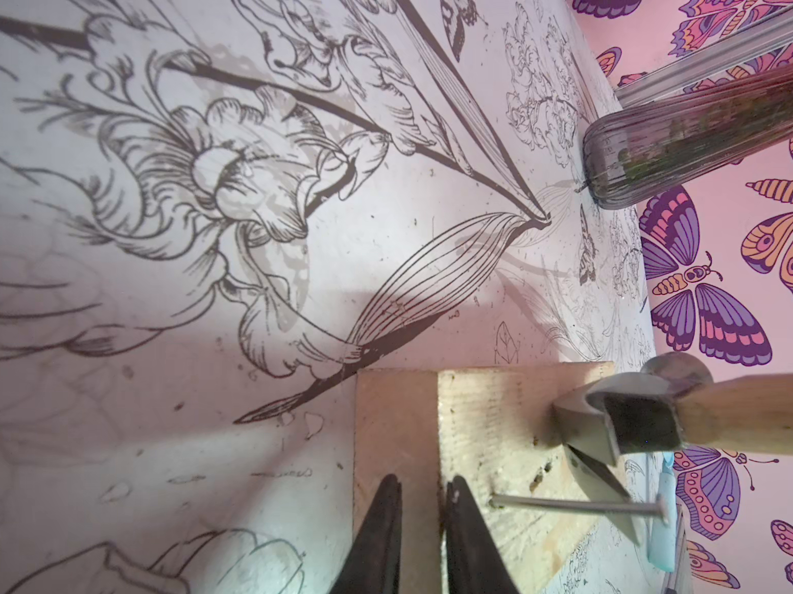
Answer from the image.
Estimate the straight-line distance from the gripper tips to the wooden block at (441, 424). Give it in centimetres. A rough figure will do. 2 cm.
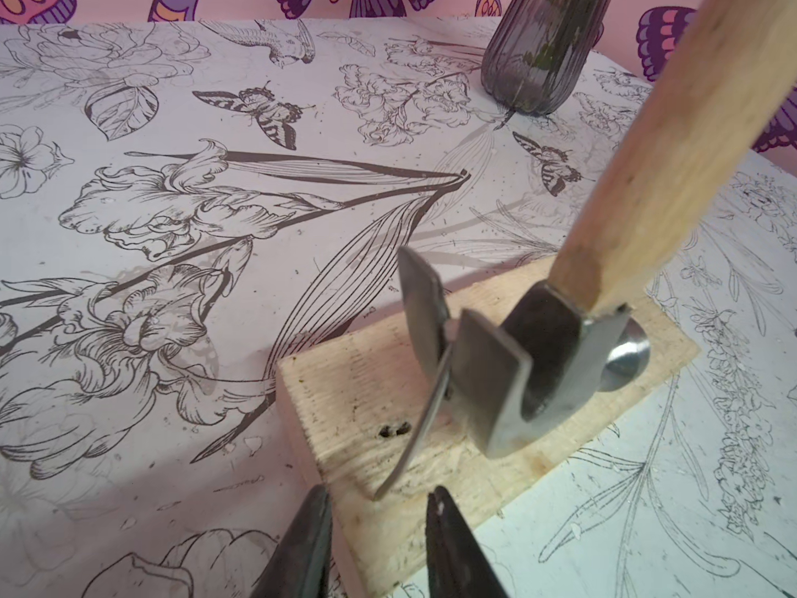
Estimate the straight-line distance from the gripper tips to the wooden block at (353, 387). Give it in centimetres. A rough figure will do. 5 cm.
